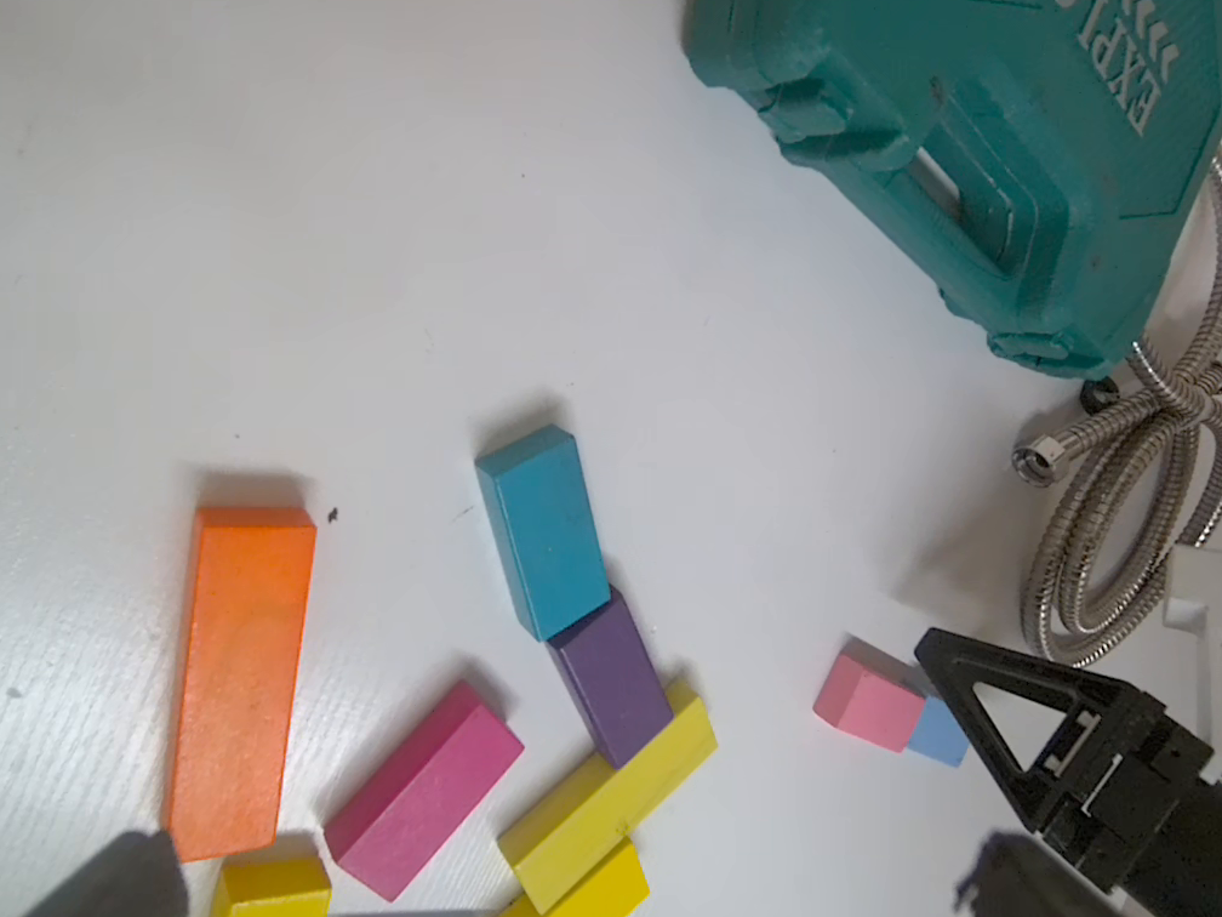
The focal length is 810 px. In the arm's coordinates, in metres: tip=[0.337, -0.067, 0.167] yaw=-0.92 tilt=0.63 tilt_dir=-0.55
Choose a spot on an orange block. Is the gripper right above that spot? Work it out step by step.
Orange block: pixel (252, 547)
Spot straight below the gripper: (255, 493)
Offset right in the image ≈ -0.004 m
Offset up in the image ≈ -0.009 m
Image right, in the arm's axes = (cos(yaw), sin(yaw)) = (cos(-0.92), sin(-0.92)) = (0.606, -0.796)
Image up, in the arm's axes = (-sin(yaw), cos(yaw)) = (0.796, 0.606)
Move = offset right · image right + offset up · image up = -0.004 · (0.606, -0.796) + (-0.009) · (0.796, 0.606) = (-0.010, -0.002) m
New position = tip + move = (0.337, -0.067) + (-0.010, -0.002) = (0.327, -0.069) m
Distance to move = √((-0.010)² + (-0.002)²) = 0.010 m
Lined up (within 0.02 m)? 0.010 < 0.02, so yes
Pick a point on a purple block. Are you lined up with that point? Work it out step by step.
Purple block: pixel (599, 653)
Spot straight below the gripper: (255, 493)
Offset right in the image ≈ 0.105 m
Offset up in the image ≈ -0.072 m
Image right, in the arm's axes = (cos(yaw), sin(yaw)) = (cos(-0.92), sin(-0.92)) = (0.606, -0.796)
Image up, in the arm's axes = (-sin(yaw), cos(yaw)) = (0.796, 0.606)
Move = offset right · image right + offset up · image up = 0.105 · (0.606, -0.796) + (-0.072) · (0.796, 0.606) = (0.006, -0.127) m
New position = tip + move = (0.337, -0.067) + (0.006, -0.127) = (0.343, -0.194) m
Distance to move = √(0.006² + (-0.127)²) = 0.127 m
Lined up (within 0.02 m)? 0.127 ≥ 0.02, so no
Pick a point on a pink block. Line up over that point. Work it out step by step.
Pink block: pixel (389, 830)
Spot straight below the gripper: (255, 493)
Offset right in the image ≈ 0.026 m
Offset up in the image ≈ -0.106 m
Image right, in the arm's axes = (cos(yaw), sin(yaw)) = (cos(-0.92), sin(-0.92)) = (0.606, -0.796)
Image up, in the arm's axes = (-sin(yaw), cos(yaw)) = (0.796, 0.606)
Move = offset right · image right + offset up · image up = 0.026 · (0.606, -0.796) + (-0.106) · (0.796, 0.606) = (-0.069, -0.085) m
New position = tip + move = (0.337, -0.067) + (-0.069, -0.085) = (0.268, -0.152) m
Distance to move = √((-0.069)² + (-0.085)²) = 0.109 m
Lined up to begin with (within 0.02 m)? 0.109 ≥ 0.02, so no
